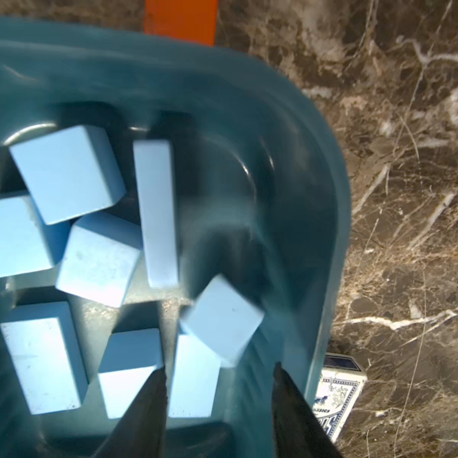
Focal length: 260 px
### Were the orange block seen at (185, 20) and the blue block seen at (65, 163) swapped, would the camera then see the blue block seen at (65, 163) to the left or right of the orange block seen at (185, 20)?
(A) left
(B) right
(B)

### In 'from the camera, the orange block seen at (185, 20) is on the ___ of the blue block seen at (65, 163)', which option is incorrect, right or left?
(A) left
(B) right
(A)

